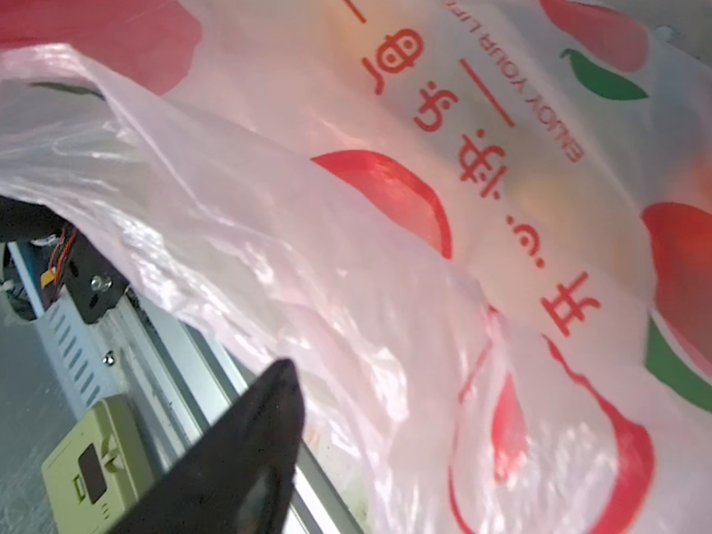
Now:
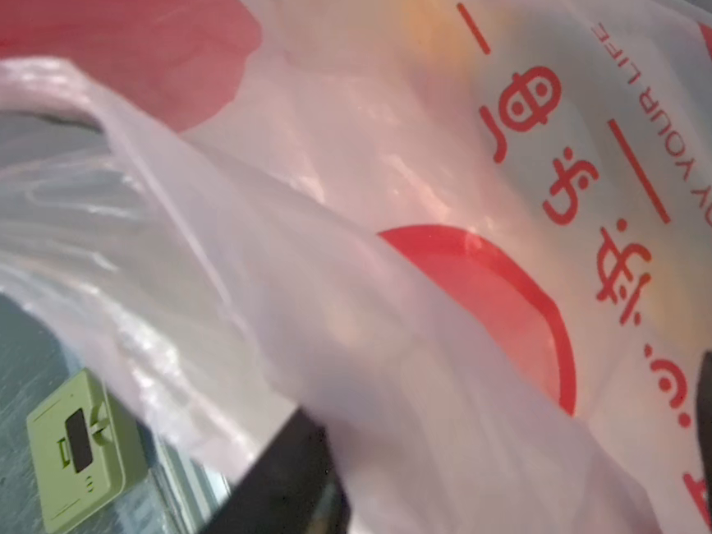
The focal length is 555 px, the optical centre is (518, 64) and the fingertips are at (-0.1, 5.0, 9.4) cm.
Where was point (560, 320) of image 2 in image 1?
[438, 201]
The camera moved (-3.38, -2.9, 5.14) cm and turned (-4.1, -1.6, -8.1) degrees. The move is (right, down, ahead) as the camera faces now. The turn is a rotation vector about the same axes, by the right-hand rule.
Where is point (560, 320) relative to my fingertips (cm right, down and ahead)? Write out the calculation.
Match in image 1: (438, 201)
Lens distortion: small
Corrected for the turn = (438, 201) rotated by (4.1, 1.6, 8.1) degrees = (439, 148)
Parallax in y = 148 - 320 = -172 px
Pixels from centre = 148 - 64 = 84 px
Depth = (focal length * move down - pixels from centre * move ahead) / parallax = (555 * (-2.9) - 84 * 5.14) / (-172) = (-1609.5 - 431.76) / (-172) = -2041.26 / (-172) = 11.9 cm
Right of the camera: about 0.9 cm
Down from the camera: about 5.1 cm
From the fingertips = (right, down, depth) - fingertips = (0.9, 5.1, 11.9) - (-0.1, 5.0, 9.4) = (1.0, 0.1, 2.5) cm
Between the fingers? no
